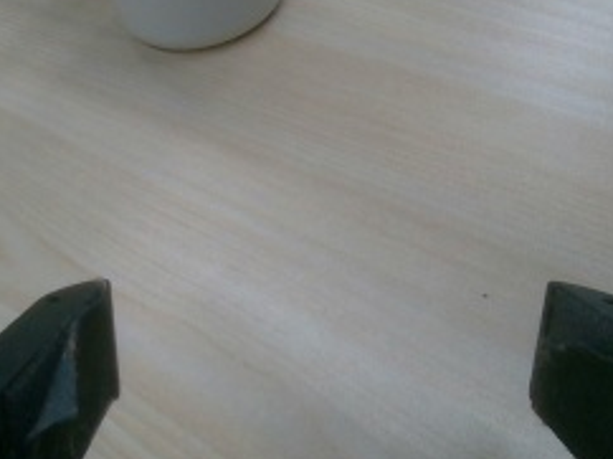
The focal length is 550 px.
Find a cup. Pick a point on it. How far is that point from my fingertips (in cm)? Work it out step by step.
Where the fingertips would meet: at (316, 303), depth ≈ 11.2 cm
Cup: at (191, 3), depth ≈ 19.2 cm
Forward = object depth - fingertip depth = 19.2 - 11.2 = 8.0 cm
Right of the fingertips ≈ -3.7 cm
Down from the fingertips ≈ -10.0 cm
Distance = √(forward² + right² + down²) = √(8.0² + (-3.7)² + (-10.0)²) = 13.3 cm
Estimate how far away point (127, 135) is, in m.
0.194
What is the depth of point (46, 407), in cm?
7.2
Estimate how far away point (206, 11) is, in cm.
19.5
